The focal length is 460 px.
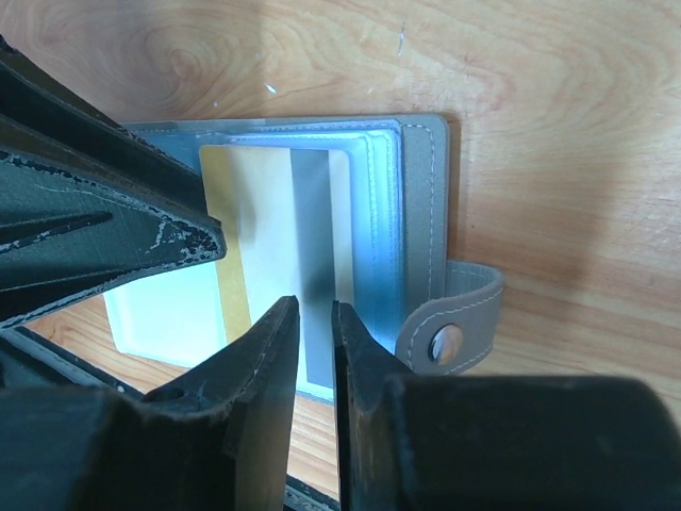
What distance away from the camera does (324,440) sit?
184 mm

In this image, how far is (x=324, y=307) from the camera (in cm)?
15.1

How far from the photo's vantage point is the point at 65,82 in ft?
0.64

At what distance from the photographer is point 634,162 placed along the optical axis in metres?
0.10

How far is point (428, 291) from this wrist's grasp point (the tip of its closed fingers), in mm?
38

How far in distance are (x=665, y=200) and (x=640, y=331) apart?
0.03 meters

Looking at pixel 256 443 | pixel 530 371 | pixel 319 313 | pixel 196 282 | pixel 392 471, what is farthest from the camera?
pixel 196 282

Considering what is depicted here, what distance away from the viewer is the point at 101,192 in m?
0.12

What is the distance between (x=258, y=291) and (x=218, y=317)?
0.080 feet

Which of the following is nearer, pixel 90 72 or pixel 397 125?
pixel 397 125

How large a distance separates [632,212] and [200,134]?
0.13m

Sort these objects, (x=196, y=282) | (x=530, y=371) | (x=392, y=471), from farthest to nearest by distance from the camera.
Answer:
(x=196, y=282), (x=530, y=371), (x=392, y=471)

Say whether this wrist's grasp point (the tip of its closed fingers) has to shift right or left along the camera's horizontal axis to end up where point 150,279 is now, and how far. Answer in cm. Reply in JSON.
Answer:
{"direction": "left", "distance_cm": 6.8}

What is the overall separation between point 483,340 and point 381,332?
3.3 centimetres

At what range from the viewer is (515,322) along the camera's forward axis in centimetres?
13.1

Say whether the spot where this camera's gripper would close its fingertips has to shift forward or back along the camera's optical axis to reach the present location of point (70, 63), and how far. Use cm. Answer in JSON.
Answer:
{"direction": "forward", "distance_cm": 4.1}

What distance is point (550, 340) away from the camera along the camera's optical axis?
0.417ft

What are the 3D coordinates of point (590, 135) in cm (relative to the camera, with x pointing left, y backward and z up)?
(-5.9, -10.8, 2.8)

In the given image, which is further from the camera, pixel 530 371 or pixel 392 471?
pixel 530 371

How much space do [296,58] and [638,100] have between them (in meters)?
0.09

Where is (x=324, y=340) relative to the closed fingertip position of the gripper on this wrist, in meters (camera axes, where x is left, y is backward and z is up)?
(-0.003, -0.007, -0.012)

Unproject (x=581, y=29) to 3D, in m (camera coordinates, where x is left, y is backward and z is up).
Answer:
(-0.054, -0.102, 0.051)

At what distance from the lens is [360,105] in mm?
134

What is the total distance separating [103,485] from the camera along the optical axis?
0.03 meters

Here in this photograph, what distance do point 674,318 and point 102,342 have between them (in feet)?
0.83

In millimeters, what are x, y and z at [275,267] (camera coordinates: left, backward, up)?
(22, -154, -4)
